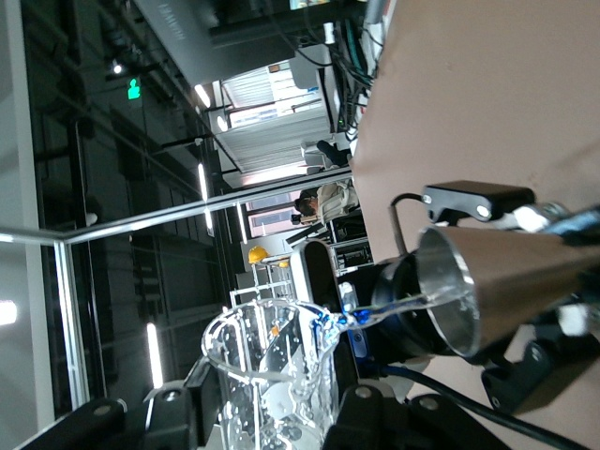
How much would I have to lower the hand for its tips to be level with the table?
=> I'd estimate 9 inches.
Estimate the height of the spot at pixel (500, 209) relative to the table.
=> It's 4 inches up.
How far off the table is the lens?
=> It's 8 inches up.
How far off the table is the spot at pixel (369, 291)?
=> Its height is 6 inches.
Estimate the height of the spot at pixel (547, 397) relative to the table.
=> Its height is 4 inches.
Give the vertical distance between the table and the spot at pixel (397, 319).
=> Its height is 6 inches.
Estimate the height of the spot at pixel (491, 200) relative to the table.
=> Its height is 4 inches.
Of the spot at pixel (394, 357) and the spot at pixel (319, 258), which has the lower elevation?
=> The spot at pixel (394, 357) is lower.
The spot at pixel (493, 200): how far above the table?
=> Its height is 4 inches.
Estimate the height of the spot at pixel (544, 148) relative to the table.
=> Its height is 0 inches.
